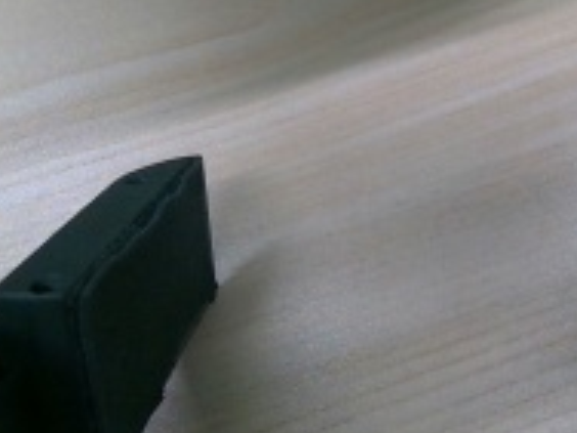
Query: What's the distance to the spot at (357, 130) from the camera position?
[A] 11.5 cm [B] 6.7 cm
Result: [A]
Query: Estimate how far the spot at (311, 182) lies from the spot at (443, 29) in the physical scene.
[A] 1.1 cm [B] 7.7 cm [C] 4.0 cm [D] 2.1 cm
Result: [C]
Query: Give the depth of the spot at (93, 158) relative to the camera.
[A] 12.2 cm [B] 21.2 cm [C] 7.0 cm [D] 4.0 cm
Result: [A]
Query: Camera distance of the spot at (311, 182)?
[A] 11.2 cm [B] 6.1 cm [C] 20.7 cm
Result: [A]
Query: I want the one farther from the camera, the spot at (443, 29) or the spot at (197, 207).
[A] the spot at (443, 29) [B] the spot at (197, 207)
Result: [A]
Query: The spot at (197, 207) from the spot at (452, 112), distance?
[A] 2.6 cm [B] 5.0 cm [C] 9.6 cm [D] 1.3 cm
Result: [B]
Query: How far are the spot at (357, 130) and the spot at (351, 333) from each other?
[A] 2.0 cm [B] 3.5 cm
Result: [B]
